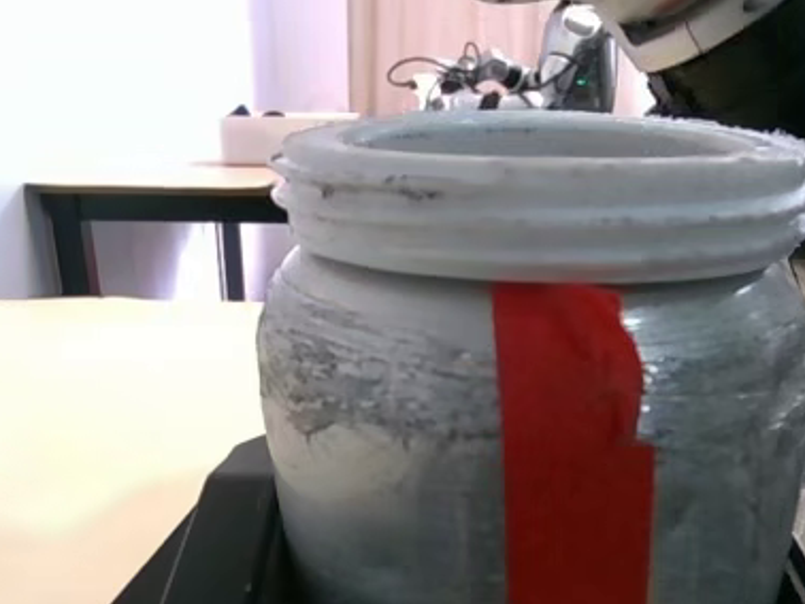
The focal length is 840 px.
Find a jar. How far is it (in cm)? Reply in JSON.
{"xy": [424, 213], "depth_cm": 5.7}
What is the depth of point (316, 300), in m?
0.06
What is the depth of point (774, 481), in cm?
6.3
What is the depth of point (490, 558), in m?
0.06
